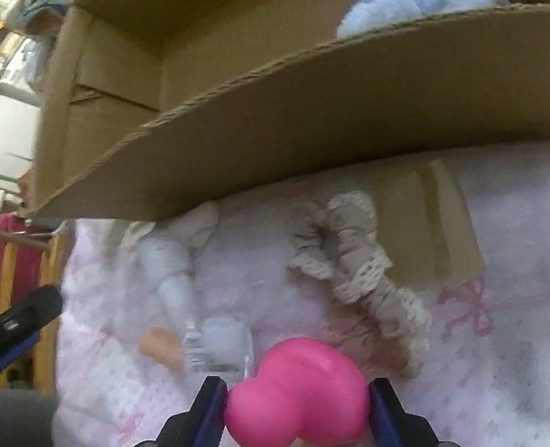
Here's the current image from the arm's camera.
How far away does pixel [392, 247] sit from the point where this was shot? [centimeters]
11.2

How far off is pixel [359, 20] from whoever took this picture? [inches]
5.0

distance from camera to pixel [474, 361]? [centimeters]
9.8

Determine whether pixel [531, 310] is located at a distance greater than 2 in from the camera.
yes

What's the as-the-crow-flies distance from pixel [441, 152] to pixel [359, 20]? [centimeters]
6.8

